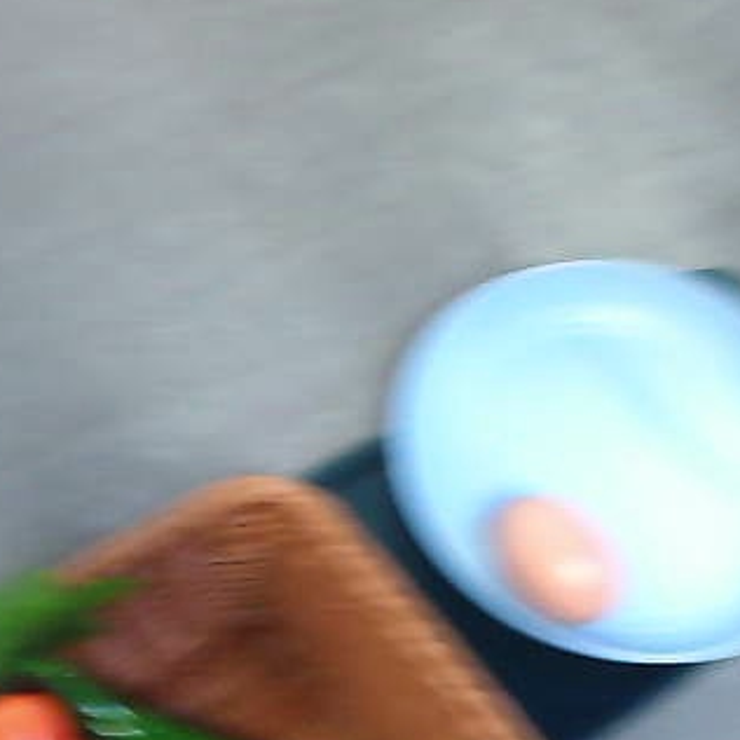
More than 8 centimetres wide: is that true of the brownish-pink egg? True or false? False
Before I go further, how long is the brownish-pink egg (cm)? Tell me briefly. Physically, the brownish-pink egg is about 6 centimetres in length.
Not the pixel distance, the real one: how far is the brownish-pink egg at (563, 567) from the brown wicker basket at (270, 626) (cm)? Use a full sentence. The brown wicker basket at (270, 626) lies at a distance from the brownish-pink egg at (563, 567) of about 12 centimetres.
